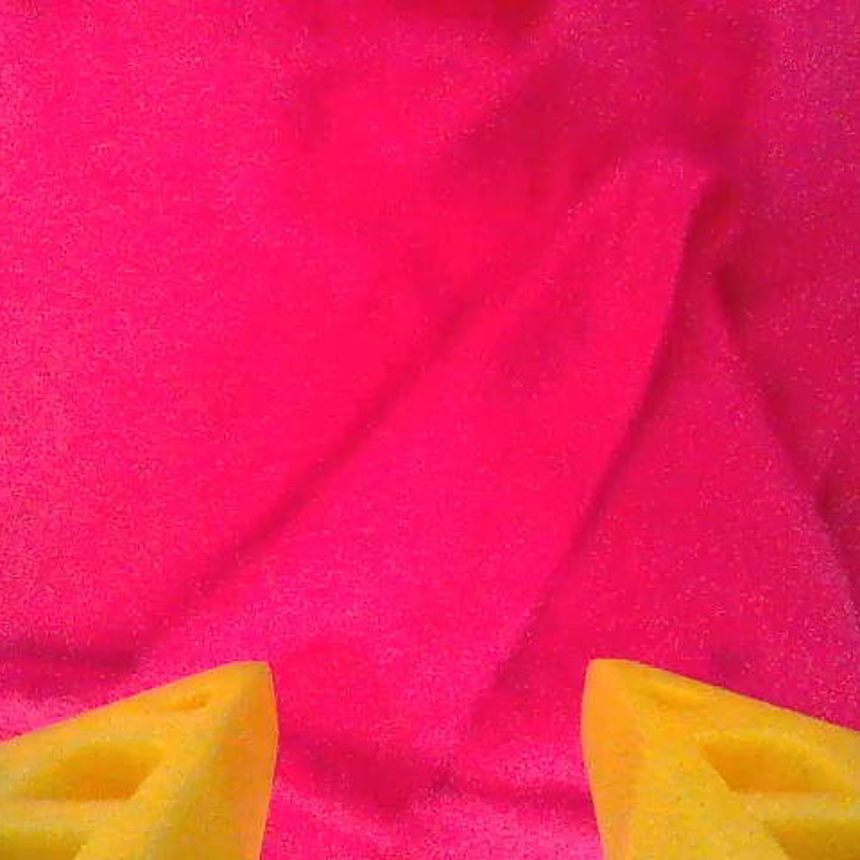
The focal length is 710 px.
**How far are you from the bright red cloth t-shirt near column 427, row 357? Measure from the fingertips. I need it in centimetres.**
Around 10.3 cm, I'd say.

